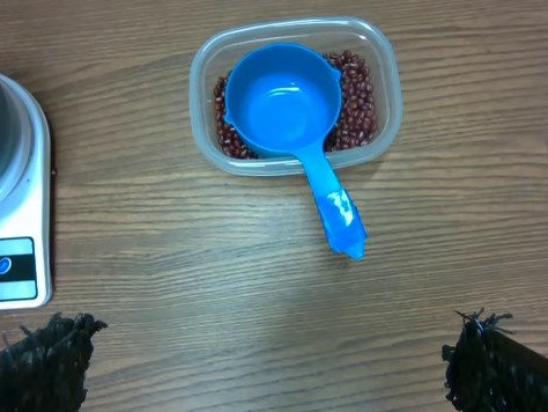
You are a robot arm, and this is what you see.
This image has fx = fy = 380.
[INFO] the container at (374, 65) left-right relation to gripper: Right.
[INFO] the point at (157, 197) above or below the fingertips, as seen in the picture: Above.
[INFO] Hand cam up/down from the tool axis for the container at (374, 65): Up.
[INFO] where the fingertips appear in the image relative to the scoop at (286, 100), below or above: Below.
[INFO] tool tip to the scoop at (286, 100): 0.26 m.
